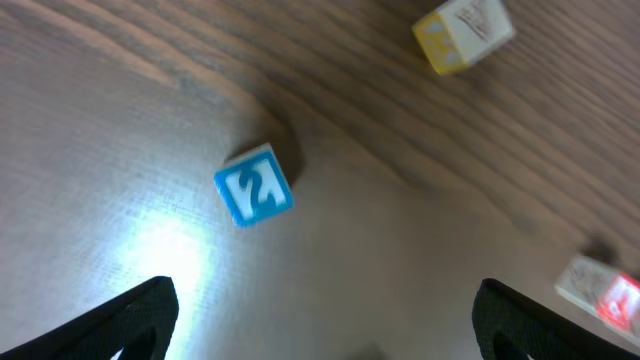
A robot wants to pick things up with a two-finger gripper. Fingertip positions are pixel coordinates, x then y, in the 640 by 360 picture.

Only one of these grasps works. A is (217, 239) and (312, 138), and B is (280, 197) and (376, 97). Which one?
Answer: A

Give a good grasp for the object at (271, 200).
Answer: [[210, 200], [300, 160]]

